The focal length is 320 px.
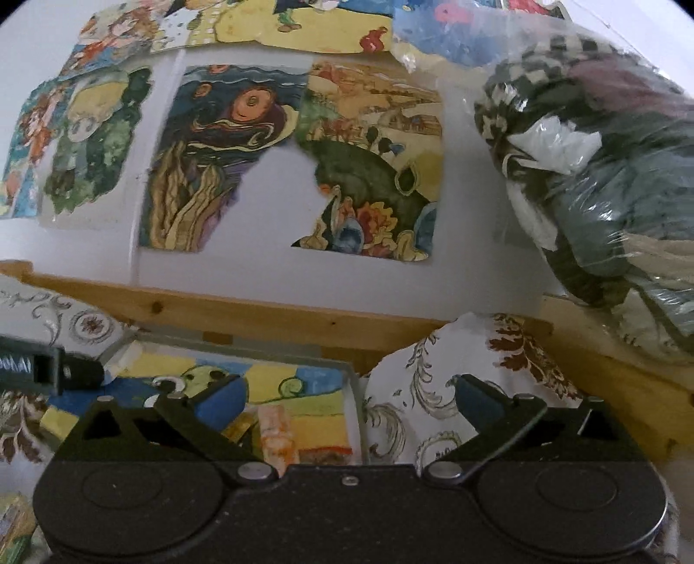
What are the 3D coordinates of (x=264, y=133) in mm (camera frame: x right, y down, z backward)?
(-151, -291, -500)

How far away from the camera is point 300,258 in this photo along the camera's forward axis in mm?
537

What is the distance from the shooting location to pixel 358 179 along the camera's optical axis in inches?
20.83

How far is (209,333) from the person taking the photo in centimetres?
47.0

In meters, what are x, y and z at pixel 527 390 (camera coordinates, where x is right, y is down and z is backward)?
(0.178, 0.091, -0.284)

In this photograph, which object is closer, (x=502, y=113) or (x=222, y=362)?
(x=502, y=113)

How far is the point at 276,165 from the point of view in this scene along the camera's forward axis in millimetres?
511

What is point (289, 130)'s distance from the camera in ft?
1.654

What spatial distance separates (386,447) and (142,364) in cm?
36.3

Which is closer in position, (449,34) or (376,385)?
(376,385)

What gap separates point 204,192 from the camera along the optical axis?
0.502m

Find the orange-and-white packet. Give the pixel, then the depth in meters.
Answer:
[278,434], 0.302 meters

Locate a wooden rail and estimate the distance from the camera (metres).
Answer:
(260, 313), 0.474 metres

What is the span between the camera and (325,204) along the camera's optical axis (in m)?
0.531

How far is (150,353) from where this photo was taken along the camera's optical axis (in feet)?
1.405

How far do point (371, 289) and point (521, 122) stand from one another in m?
0.359

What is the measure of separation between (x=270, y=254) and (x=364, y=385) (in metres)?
0.267

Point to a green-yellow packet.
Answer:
(13,529)

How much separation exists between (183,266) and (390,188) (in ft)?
1.269
